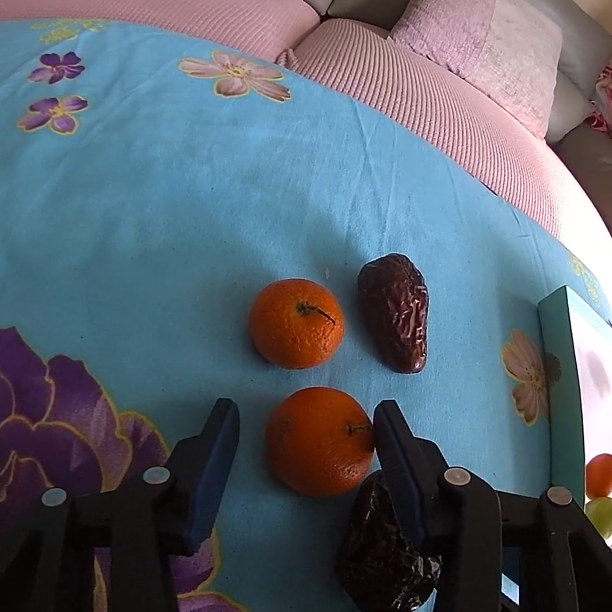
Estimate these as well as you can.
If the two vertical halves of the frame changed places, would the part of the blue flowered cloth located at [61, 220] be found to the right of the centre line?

Yes

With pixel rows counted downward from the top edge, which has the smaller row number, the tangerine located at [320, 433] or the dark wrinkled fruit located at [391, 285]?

The dark wrinkled fruit

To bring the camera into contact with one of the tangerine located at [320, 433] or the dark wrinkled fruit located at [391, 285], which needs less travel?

The tangerine

